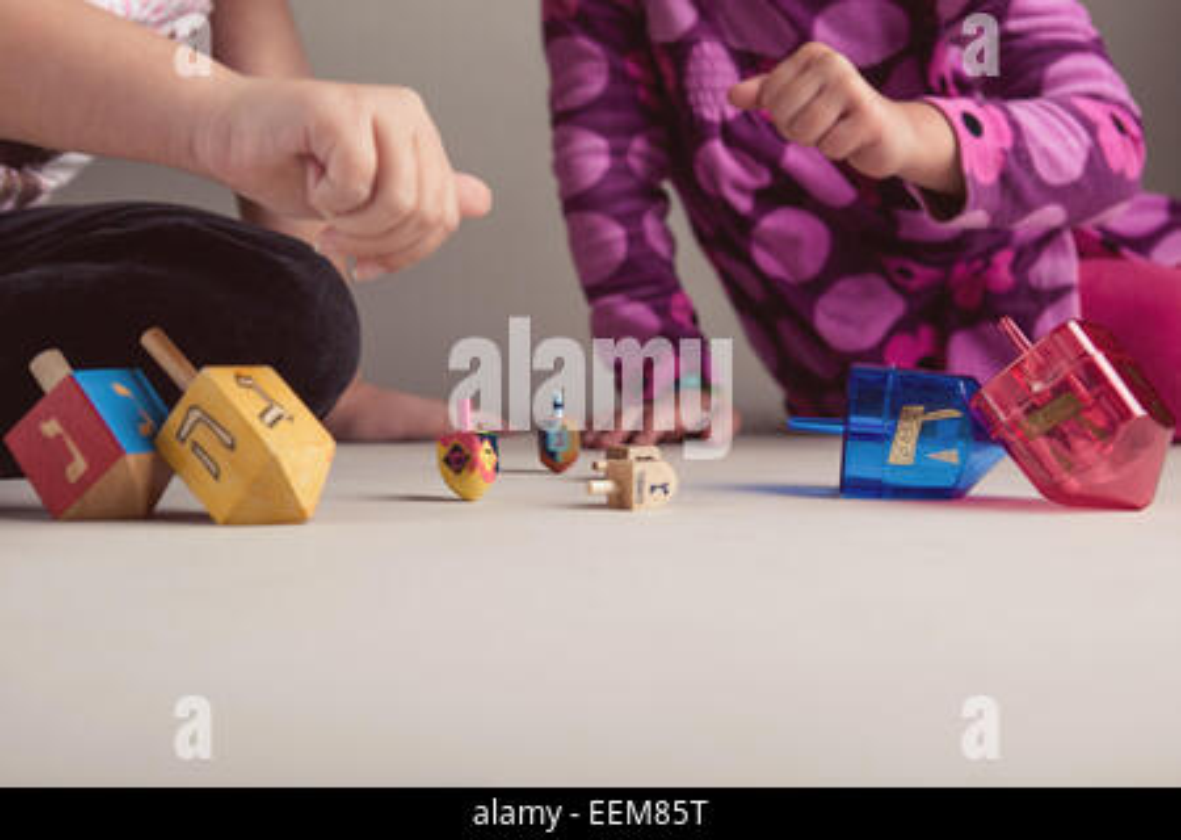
Prompt: How wide does the hand have to open to take the small white dreidel located at [633, 479]? A rough figure will do. Use a full sentence.
Response: Measured across, the small white dreidel located at [633, 479] comes to 2 centimetres.

Prompt: Can you estimate how wide the pink plastic dreidel located at [1079, 418] actually is? A rough figure will do. Use a full sentence.
Response: Side to side, the width of the pink plastic dreidel located at [1079, 418] is about 6 centimetres.

Prompt: What's the overall length of the small blue dreidel located at [909, 437]? A rough figure will do. Use a full sentence.
Response: Along its longest axis, the small blue dreidel located at [909, 437] measures 8 centimetres.

Prompt: 2.5 centimetres: is the yellow wooden dreidel located at [242, 439] wider than that?
Response: Yes

Prompt: Which is the longer object end to end, the pink plastic dreidel located at [1079, 418] or the small white dreidel located at [633, 479]? Use a full sentence.
Response: Comparing the pink plastic dreidel located at [1079, 418] with the small white dreidel located at [633, 479] by longest dimension, the larger is the pink plastic dreidel.

Prompt: Where along the depth axis is the pink plastic dreidel located at [1079, 418], counting from the camera? A rough figure will do. Use a full sentence.
Response: From the lens, the pink plastic dreidel located at [1079, 418] is about 80 centimetres away.

Prompt: Estimate the actual length of the yellow wooden dreidel located at [242, 439]. A rough figure will do. Use a full sentence.
Response: From one end to the other, the yellow wooden dreidel located at [242, 439] is roughly 8 centimetres.

